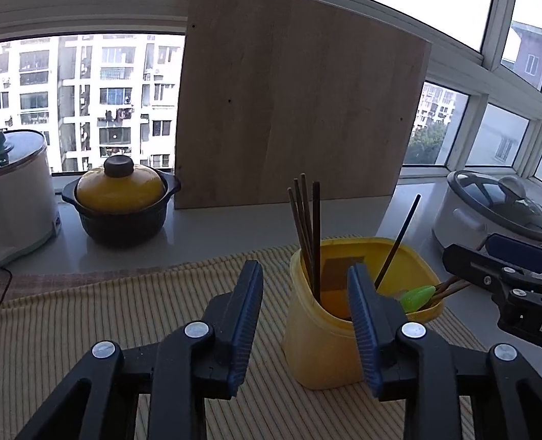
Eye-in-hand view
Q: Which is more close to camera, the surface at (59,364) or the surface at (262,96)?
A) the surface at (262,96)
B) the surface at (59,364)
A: B) the surface at (59,364)
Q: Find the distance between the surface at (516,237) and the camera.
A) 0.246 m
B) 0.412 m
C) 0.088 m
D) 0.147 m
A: B) 0.412 m
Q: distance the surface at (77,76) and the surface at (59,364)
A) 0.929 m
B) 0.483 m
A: B) 0.483 m
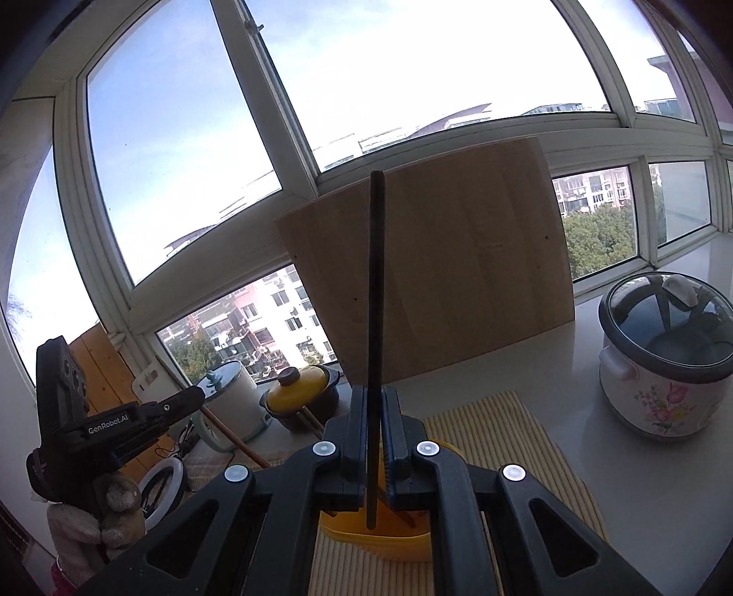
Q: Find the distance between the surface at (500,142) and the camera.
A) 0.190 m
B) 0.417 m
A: B) 0.417 m
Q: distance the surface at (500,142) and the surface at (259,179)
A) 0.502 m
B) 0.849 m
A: A) 0.502 m
